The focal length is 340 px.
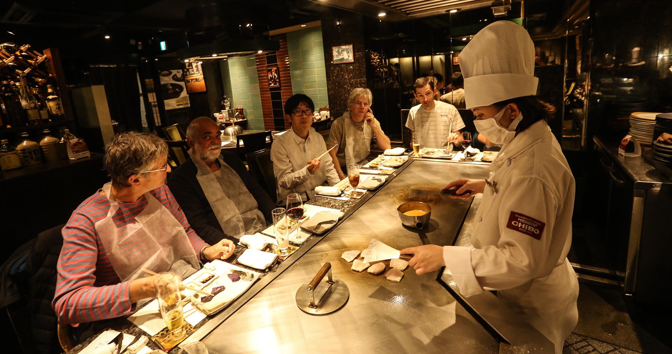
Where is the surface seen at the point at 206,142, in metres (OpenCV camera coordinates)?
(-0.97, -0.26, 2.52)

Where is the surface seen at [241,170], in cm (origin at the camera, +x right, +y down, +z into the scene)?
(-79, -5, 282)

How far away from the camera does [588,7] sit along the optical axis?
3.56 m

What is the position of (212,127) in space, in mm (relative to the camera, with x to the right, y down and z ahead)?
(-944, -380, 2572)

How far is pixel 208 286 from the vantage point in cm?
140

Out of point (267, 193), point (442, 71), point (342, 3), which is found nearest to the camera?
point (342, 3)

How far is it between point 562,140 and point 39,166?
6.38 m

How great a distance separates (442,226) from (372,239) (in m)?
0.41

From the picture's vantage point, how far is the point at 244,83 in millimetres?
10000

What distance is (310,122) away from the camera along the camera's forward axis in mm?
3184

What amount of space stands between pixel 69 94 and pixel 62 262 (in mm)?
6106

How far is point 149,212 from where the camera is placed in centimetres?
177

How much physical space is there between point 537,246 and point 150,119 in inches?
363

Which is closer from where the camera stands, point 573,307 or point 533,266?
point 533,266

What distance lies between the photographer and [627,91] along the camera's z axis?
3.53 meters

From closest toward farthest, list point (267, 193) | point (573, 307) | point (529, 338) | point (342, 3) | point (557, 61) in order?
point (529, 338) < point (573, 307) < point (342, 3) < point (267, 193) < point (557, 61)

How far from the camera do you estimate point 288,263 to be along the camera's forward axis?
5.03 ft

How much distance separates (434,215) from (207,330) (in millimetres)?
1293

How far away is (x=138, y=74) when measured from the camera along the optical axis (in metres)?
8.18

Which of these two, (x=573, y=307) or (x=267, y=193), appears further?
(x=267, y=193)

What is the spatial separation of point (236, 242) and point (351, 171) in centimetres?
95

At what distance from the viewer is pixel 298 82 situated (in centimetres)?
880

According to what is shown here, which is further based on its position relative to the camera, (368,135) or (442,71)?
(442,71)
